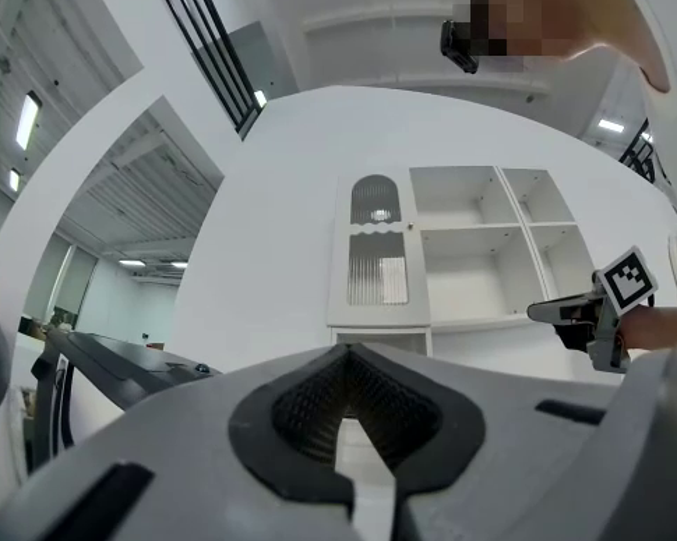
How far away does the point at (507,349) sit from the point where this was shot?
68.4 centimetres
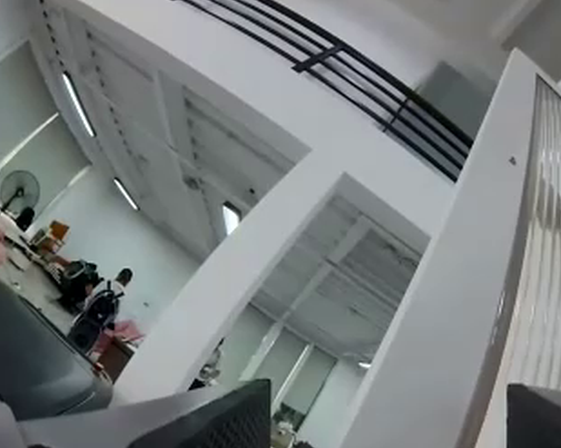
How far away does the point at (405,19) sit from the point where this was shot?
286.7 centimetres
